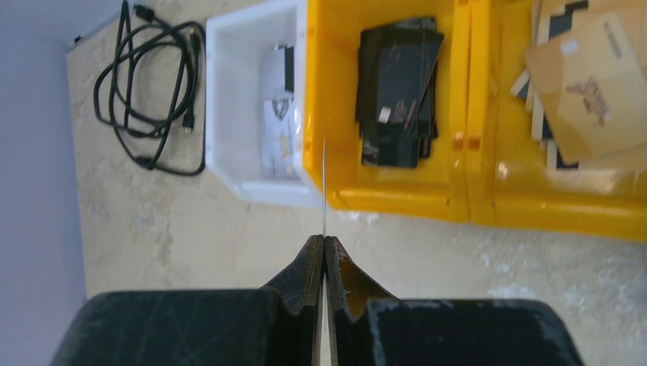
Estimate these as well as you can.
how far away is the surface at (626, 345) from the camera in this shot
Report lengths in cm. 22 cm
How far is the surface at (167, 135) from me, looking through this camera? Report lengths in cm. 46 cm
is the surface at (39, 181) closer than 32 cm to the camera No
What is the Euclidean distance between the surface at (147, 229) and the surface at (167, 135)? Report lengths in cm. 17 cm
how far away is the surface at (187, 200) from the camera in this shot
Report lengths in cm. 47 cm
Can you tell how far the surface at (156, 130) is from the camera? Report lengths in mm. 452 mm
